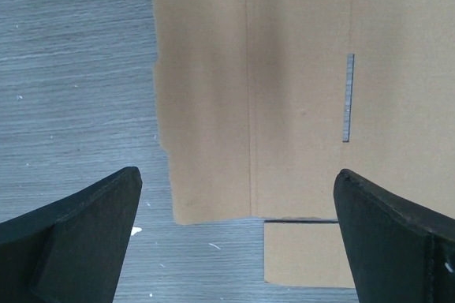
(1) Suppose two grippers wait at opposite side edges of the image. Which one, right or left, has the longer reach to the narrow slit at 350,55?
[a] right
[b] left
Solution: b
(2) Which of the image's two halves, left or right, should you print if you want the part of the cardboard at 450,13 in the print?
[a] right
[b] left
Solution: a
